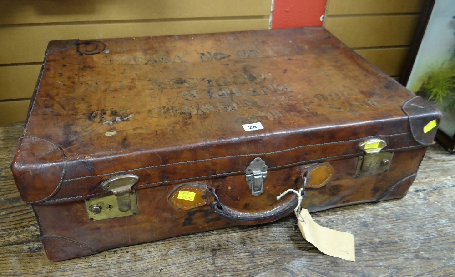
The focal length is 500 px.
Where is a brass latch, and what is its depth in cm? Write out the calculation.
Location: (115, 200)
Edge pixels: (88, 219), (139, 179)
Apparent size = sqrt((139 - 88)**2 + (219 - 179)**2) = 65 px
Physical size ~ 8.7 cm
Distance from the camera = focal length * physical size / apparent size = 500 * 8.7 / 65 = 66.9 cm
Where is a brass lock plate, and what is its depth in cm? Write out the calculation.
Location: (109, 207)
Edge pixels: (86, 209), (137, 204)
Apparent size = sqrt((137 - 86)**2 + (209 - 204)**2) = 51 px
Physical size ~ 6.9 cm
Distance from the camera = focal length * physical size / apparent size = 500 * 6.9 / 51 = 67.6 cm
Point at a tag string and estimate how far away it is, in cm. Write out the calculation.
Location: (298, 198)
Edge pixels: (297, 218), (303, 176)
Apparent size = sqrt((303 - 297)**2 + (218 - 176)**2) = 42 px
Physical size ~ 6.2 cm
Distance from the camera = focal length * physical size / apparent size = 500 * 6.2 / 42 = 73.8 cm
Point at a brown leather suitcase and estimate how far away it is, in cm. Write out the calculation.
Location: (209, 136)
Edge pixels: (14, 158), (438, 113)
Apparent size = sqrt((438 - 14)**2 + (158 - 113)**2) = 426 px
Physical size ~ 62.8 cm
Distance from the camera = focal length * physical size / apparent size = 500 * 62.8 / 426 = 73.7 cm
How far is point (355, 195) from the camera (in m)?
0.80
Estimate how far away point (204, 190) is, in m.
0.71
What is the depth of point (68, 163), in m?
0.65
